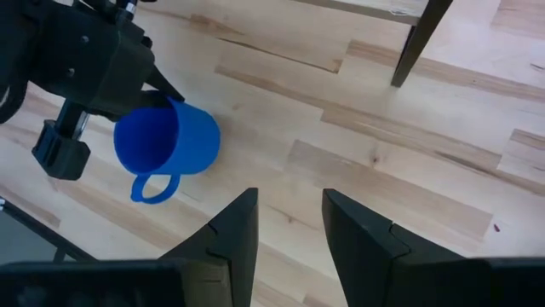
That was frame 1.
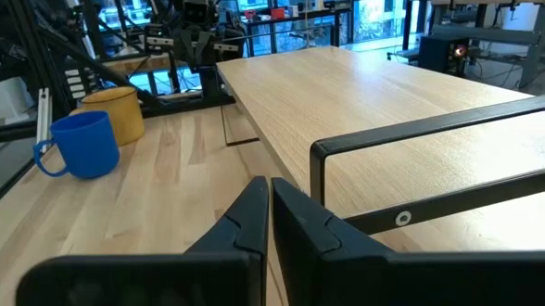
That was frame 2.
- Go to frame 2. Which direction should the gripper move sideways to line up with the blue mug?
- left
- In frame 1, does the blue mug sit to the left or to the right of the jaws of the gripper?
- left
